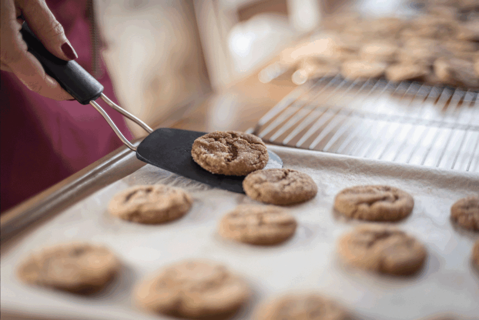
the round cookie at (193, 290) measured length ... 3.0 inches
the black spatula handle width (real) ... 0.9 inches
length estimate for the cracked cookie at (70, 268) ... 2.8 inches
